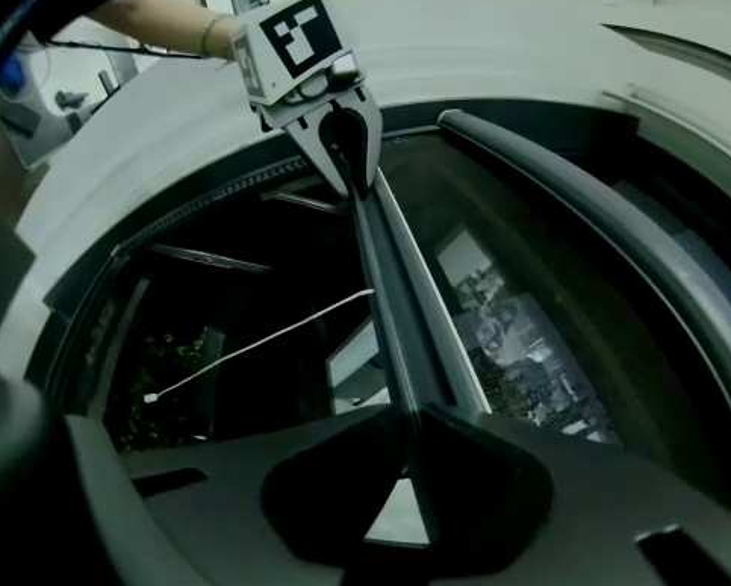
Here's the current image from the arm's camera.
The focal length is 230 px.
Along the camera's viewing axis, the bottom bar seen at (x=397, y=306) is 13.7 cm out.
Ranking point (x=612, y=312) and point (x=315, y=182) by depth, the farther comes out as point (x=315, y=182).
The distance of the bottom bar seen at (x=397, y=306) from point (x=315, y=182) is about 36.6 cm.
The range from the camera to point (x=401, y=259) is 15.2 cm.
